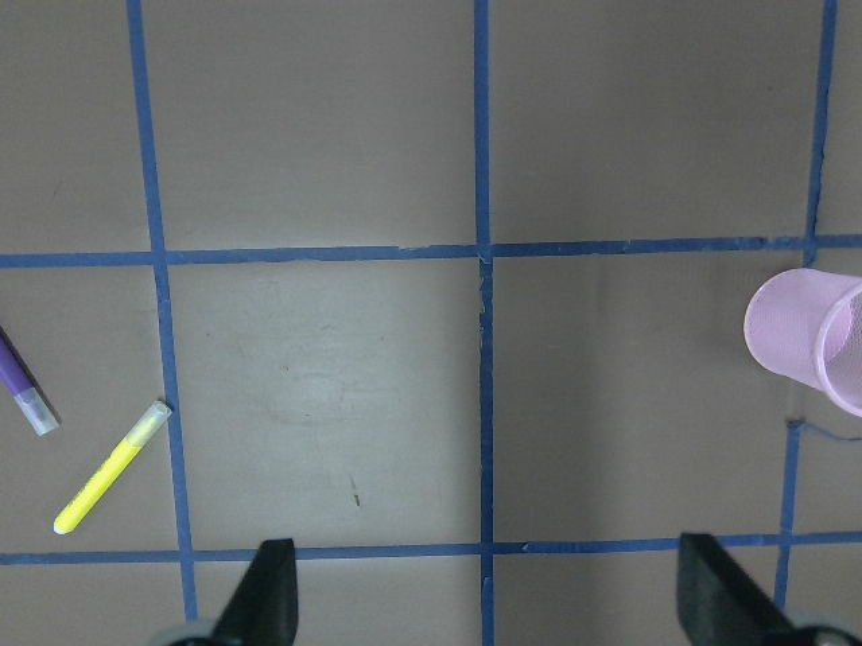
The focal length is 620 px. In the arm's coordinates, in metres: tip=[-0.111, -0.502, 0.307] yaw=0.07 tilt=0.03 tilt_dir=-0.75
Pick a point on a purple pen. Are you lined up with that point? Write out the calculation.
Purple pen: at (26, 388)
Going straight down, the gripper lands at: (446, 345)
Gap right in the image ≈ -0.319 m
Gap up in the image ≈ -0.025 m
Image right, in the arm's axes = (cos(yaw), sin(yaw)) = (cos(0.07), sin(0.07)) = (0.998, 0.070)
Image up, in the arm's axes = (-sin(yaw), cos(yaw)) = (-0.070, 0.998)
Move = gap right * image right + gap up * image up = -0.319 * (0.998, 0.070) + (-0.025) * (-0.070, 0.998) = (-0.317, -0.047) m
Goal = tip + move = (-0.111, -0.502) + (-0.317, -0.047) = (-0.428, -0.549) m
Distance to move = sqrt((-0.317)^2 + (-0.047)^2) = 0.320 m
Lined up (within 0.02 m)? 0.320 >= 0.02, so no
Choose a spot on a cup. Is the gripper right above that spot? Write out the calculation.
Cup: at (808, 337)
Going straight down, the gripper lands at: (446, 345)
Gap right in the image ≈ 0.223 m
Gap up in the image ≈ 0.016 m
Image right, in the arm's axes = (cos(yaw), sin(yaw)) = (cos(0.07), sin(0.07)) = (0.998, 0.070)
Image up, in the arm's axes = (-sin(yaw), cos(yaw)) = (-0.070, 0.998)
Move = gap right * image right + gap up * image up = 0.223 * (0.998, 0.070) + 0.016 * (-0.070, 0.998) = (0.221, 0.032) m
Goal = tip + move = (-0.111, -0.502) + (0.221, 0.032) = (0.110, -0.470) m
Distance to move = sqrt(0.221^2 + 0.032^2) = 0.223 m
Lined up (within 0.02 m)? 0.223 >= 0.02, so no
